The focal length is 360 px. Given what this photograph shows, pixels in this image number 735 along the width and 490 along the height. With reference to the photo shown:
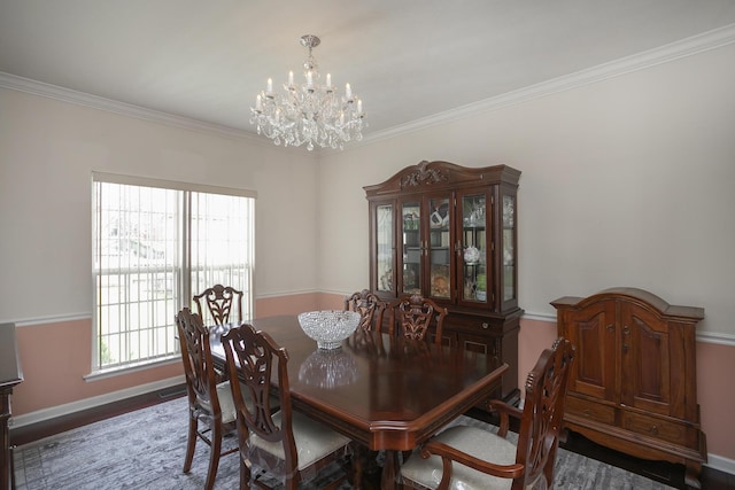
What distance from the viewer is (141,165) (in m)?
3.50

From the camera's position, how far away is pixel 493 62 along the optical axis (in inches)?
105

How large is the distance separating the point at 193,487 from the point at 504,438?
1817 millimetres

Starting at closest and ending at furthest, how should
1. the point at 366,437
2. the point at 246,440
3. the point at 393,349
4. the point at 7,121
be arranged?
the point at 366,437 → the point at 246,440 → the point at 393,349 → the point at 7,121

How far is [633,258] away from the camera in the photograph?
263 cm

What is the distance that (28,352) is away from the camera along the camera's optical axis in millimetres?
2928

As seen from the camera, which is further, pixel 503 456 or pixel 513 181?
pixel 513 181

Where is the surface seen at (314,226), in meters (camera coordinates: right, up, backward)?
(-0.74, 0.26, -5.00)

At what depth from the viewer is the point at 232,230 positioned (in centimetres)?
419

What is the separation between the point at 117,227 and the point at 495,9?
3583 mm

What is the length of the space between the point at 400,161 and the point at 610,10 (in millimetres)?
2321

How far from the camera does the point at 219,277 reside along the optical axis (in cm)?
407

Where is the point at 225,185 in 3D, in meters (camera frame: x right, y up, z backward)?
(-1.61, 0.68, -4.09)

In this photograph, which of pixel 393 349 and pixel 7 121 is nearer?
pixel 393 349

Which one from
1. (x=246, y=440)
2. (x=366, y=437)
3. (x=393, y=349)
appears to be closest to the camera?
(x=366, y=437)

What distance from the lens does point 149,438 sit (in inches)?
105

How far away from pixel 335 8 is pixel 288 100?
0.59 metres

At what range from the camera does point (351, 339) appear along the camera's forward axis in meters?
2.49

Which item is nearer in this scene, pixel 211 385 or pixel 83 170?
pixel 211 385

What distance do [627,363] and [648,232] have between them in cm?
95

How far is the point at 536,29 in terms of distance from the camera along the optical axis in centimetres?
225

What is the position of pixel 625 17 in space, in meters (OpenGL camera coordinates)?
(1.54, 1.36, -2.14)

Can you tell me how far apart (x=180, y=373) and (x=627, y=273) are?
4.21 m
